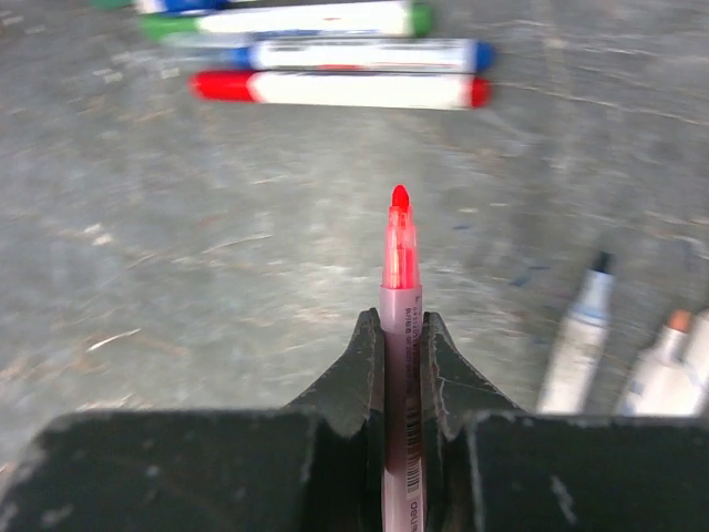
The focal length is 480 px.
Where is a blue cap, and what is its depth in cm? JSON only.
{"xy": [484, 54], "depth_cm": 17.5}
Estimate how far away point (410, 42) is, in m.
0.176
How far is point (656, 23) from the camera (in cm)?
16.5
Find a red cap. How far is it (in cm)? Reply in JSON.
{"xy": [219, 83], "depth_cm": 19.8}
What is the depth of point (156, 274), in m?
0.236
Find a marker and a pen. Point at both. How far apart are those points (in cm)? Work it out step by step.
Marker: at (578, 346), depth ≈ 18.0 cm
Pen: at (360, 89), depth ≈ 18.4 cm
Gap across the image ≈ 12.8 cm
Depth gap = 18.4 - 18.0 = 0.4 cm
Total distance = √(gap across the image² + depth gap²) = √(12.8² + 0.4²) = 12.8 cm
